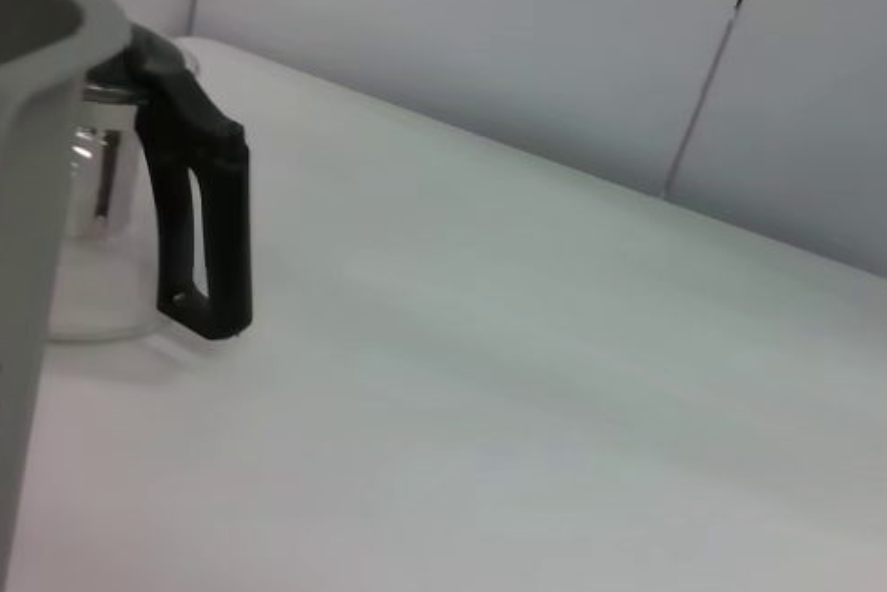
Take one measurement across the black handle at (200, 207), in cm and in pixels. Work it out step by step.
Physical size ~ 11.6 cm
Edges: (180, 58), (218, 339)
Size in pixels = sqrt((218 - 180)**2 + (339 - 58)**2) = 284 px
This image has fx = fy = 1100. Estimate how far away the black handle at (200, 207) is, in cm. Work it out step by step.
Distance = focal length * physical size / size in pixels = 1100 * 11.6 / 284 = 44.9 cm
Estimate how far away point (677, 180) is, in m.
0.856
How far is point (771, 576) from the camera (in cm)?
46.6
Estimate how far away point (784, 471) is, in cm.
54.5
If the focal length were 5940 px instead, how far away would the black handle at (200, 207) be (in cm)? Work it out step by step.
Distance = focal length * physical size / size in pixels = 5940 * 11.6 / 284 = 242.6 cm
